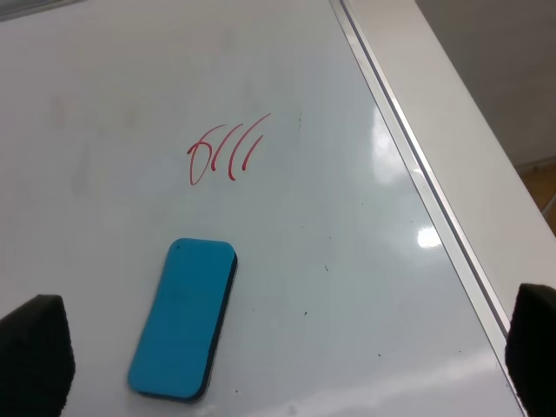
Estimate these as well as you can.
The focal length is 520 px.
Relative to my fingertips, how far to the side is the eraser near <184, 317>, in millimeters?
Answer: I'd say 69 mm left.
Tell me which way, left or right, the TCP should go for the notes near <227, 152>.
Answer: I'd say left.
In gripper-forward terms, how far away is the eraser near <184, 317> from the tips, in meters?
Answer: It's 0.219 m.
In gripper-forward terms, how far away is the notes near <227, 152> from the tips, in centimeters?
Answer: About 36.6 cm, forward only.
